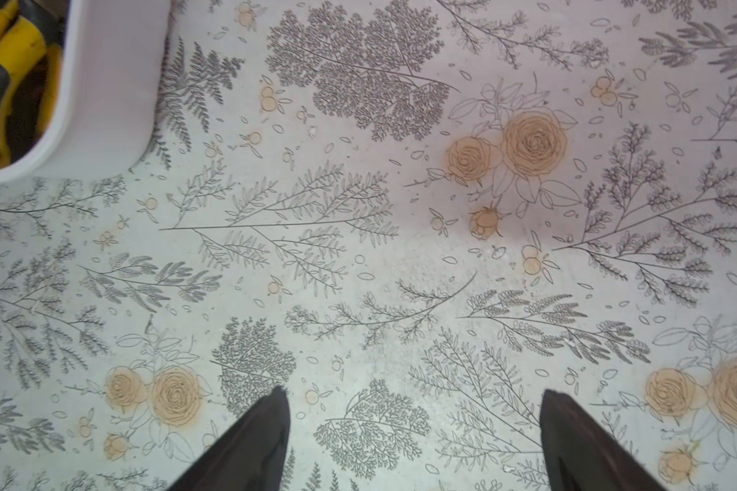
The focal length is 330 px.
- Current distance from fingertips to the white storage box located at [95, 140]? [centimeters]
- 23.5cm
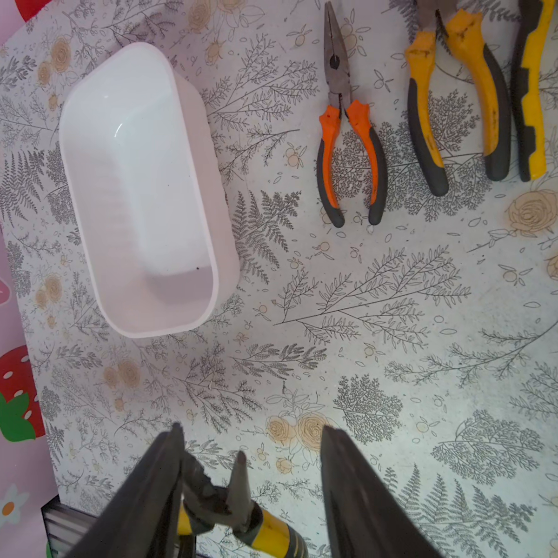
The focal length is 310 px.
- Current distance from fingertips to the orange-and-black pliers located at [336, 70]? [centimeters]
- 26.8cm
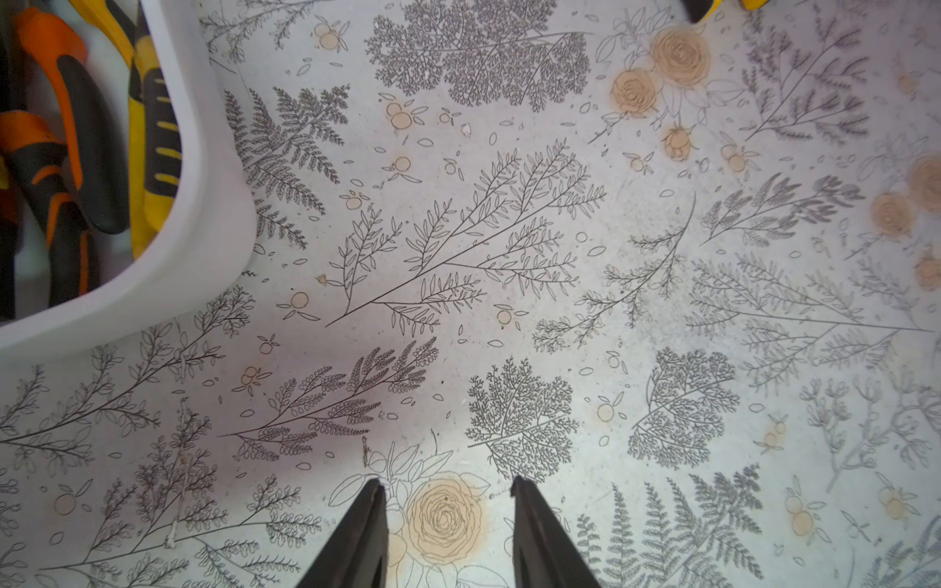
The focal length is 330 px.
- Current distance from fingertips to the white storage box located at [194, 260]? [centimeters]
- 11.9cm
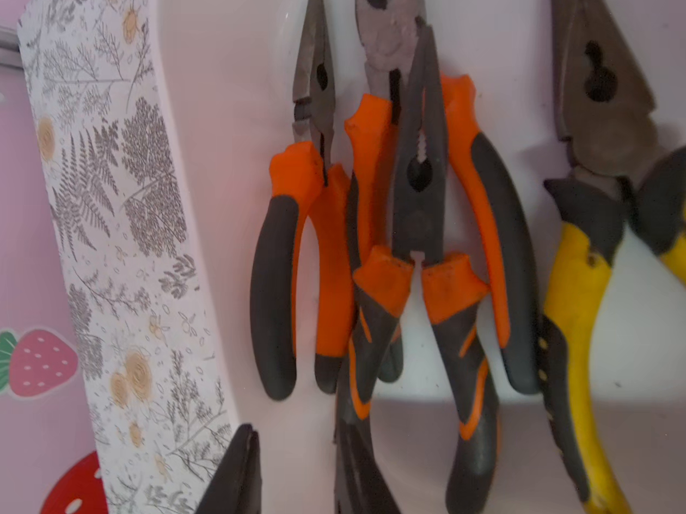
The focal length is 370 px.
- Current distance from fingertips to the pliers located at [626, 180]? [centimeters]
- 10.8cm
